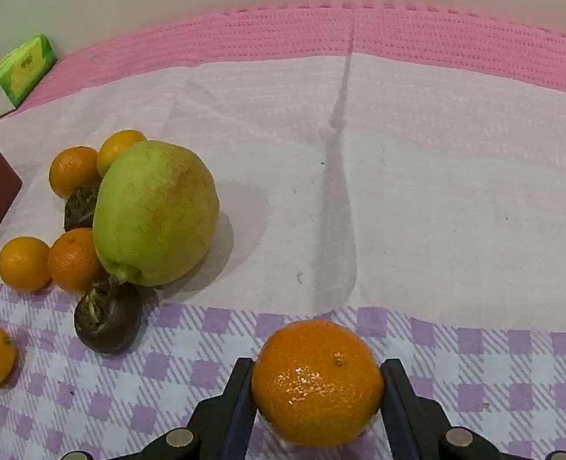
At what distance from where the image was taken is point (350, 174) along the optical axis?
19.6cm

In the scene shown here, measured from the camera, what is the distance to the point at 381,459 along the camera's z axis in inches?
4.54

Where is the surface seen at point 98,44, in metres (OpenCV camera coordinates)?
(-0.283, -0.288, 0.450)

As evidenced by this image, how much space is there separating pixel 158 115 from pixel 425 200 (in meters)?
0.219

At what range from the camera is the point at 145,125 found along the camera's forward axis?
276mm

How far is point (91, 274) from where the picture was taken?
0.552 feet

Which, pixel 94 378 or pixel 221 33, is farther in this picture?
pixel 221 33

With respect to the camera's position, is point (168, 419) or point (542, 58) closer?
point (168, 419)

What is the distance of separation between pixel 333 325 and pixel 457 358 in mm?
68

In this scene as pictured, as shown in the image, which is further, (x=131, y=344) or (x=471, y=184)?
(x=471, y=184)

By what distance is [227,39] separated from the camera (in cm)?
35.7

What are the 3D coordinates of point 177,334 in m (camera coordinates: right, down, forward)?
(-0.051, 0.048, 0.163)

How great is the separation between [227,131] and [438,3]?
325mm

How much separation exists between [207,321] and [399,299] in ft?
0.294

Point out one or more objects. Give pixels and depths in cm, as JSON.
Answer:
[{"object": "glossy orange mandarin", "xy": [316, 385], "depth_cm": 9.1}, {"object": "reddish blush", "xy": [153, 215], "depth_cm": 14.2}]

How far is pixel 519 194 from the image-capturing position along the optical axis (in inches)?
7.27

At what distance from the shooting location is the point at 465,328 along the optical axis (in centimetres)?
14.4

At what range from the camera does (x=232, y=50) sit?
1.106 feet
